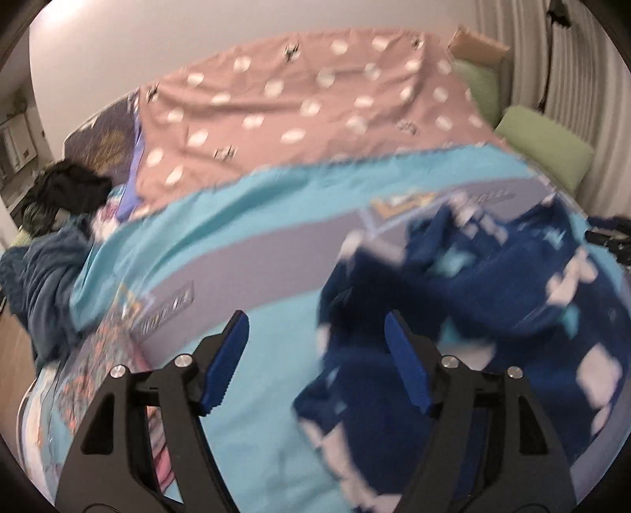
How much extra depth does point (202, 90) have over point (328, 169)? Around 11.9 cm.
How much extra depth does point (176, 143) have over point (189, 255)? Around 29.6 cm.
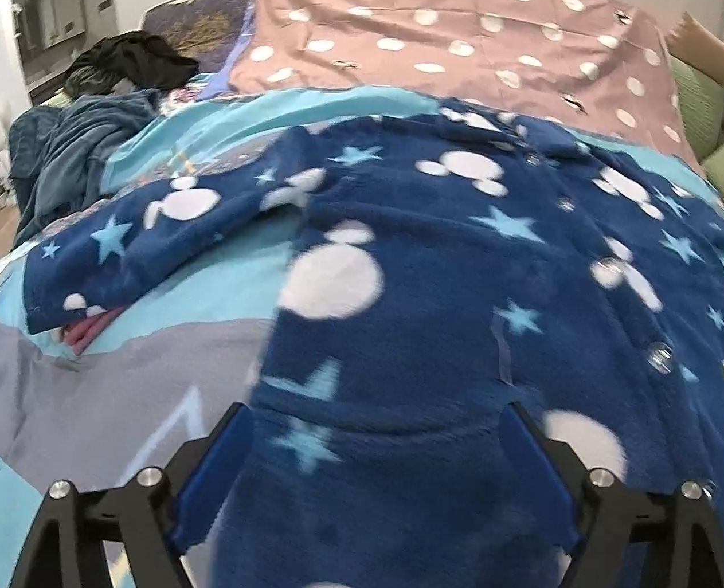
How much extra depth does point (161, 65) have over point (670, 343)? Around 64.3 cm.
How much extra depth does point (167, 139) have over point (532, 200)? Around 37.4 cm.
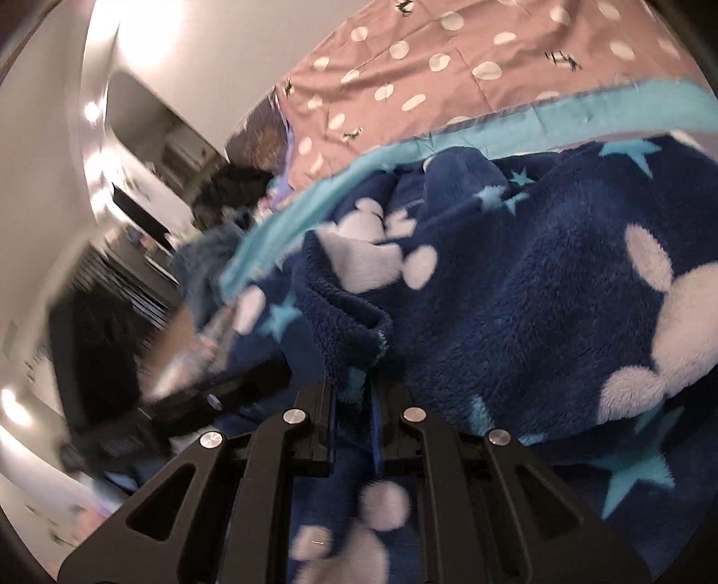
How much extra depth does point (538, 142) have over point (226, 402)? Around 21.1 cm.
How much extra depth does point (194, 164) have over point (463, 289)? Around 292.5 cm.
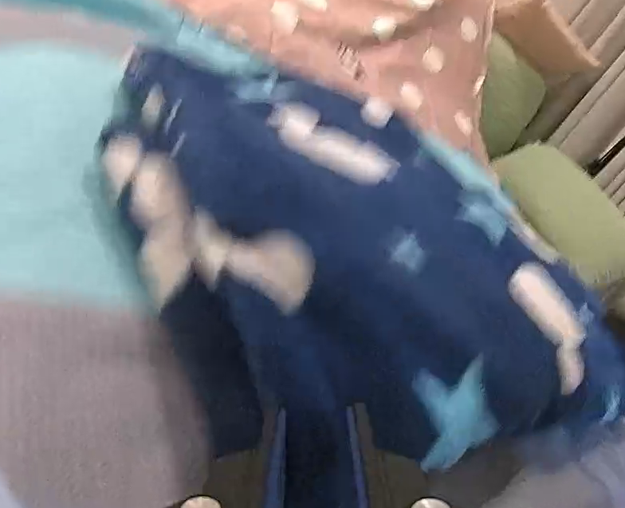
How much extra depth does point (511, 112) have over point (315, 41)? Around 55.5 cm.
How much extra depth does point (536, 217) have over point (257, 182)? Around 108.7 cm.
